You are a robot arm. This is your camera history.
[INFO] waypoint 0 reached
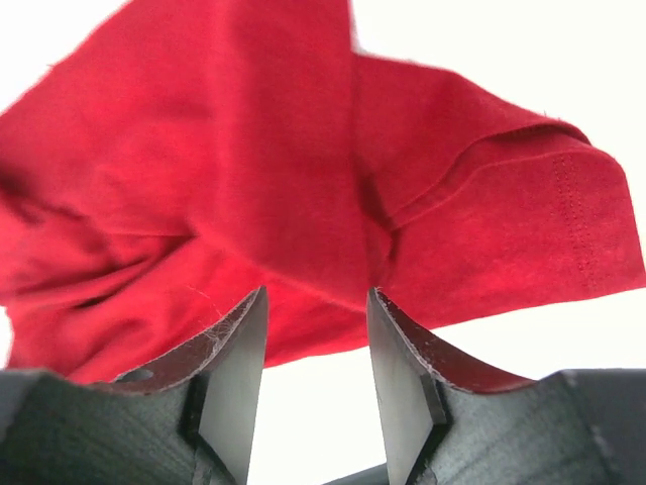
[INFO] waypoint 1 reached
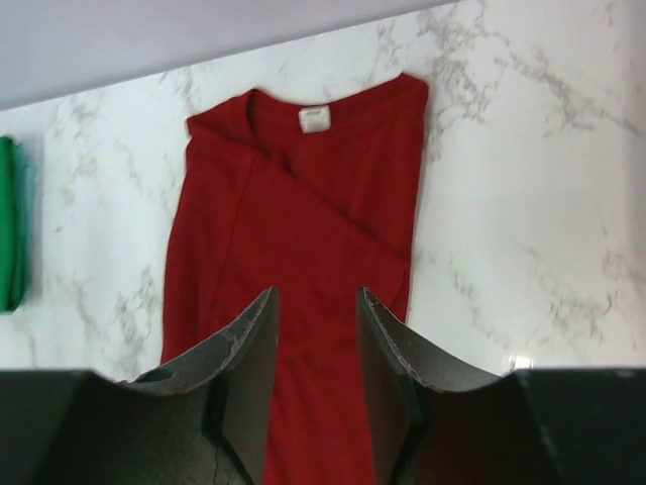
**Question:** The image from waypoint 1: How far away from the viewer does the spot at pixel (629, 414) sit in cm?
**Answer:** 3.1 cm

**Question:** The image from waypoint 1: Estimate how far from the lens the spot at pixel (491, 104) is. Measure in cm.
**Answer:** 31.4 cm

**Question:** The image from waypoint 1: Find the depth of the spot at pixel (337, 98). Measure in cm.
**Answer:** 36.1 cm

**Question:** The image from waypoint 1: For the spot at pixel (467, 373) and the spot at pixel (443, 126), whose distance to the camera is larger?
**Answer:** the spot at pixel (443, 126)

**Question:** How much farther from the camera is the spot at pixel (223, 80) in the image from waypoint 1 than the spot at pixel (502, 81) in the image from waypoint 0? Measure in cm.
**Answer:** 22.6 cm

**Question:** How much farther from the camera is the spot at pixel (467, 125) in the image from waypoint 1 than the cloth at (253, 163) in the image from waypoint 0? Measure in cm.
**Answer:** 13.2 cm

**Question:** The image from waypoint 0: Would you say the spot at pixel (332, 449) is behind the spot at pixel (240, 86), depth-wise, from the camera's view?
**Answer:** yes

